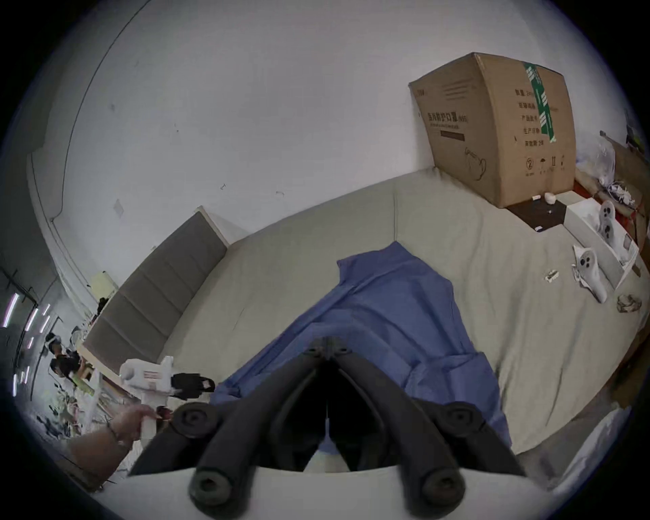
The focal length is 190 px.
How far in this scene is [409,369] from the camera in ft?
0.889

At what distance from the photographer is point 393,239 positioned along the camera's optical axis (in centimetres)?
56.9

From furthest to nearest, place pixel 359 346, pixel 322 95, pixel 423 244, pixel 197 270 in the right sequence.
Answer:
1. pixel 197 270
2. pixel 322 95
3. pixel 423 244
4. pixel 359 346

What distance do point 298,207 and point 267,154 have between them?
38.6 centimetres

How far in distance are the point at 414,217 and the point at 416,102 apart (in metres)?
0.726

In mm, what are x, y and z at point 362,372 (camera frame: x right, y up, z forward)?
(16, -48, 72)

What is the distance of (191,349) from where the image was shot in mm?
565

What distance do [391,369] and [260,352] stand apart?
31.8 cm

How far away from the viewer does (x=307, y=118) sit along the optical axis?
0.844 m

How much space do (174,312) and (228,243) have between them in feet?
2.363

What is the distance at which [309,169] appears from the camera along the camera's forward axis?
1.029 metres

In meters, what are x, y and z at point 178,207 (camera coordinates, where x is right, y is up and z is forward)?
(-1.179, 0.425, 1.218)

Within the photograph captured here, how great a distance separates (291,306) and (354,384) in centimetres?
48.5

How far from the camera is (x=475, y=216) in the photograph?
0.475 metres

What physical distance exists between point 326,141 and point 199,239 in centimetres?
100.7

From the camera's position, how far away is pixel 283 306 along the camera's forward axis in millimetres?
547

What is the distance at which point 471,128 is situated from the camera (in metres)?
0.427

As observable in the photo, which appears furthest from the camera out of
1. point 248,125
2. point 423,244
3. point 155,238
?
point 155,238

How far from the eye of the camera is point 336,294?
0.482m

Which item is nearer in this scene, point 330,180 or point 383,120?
point 383,120

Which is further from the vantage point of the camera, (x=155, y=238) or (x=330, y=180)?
(x=155, y=238)

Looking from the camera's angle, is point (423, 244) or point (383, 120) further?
point (383, 120)

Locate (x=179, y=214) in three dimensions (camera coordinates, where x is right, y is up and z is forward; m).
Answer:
(-1.197, 0.376, 1.260)
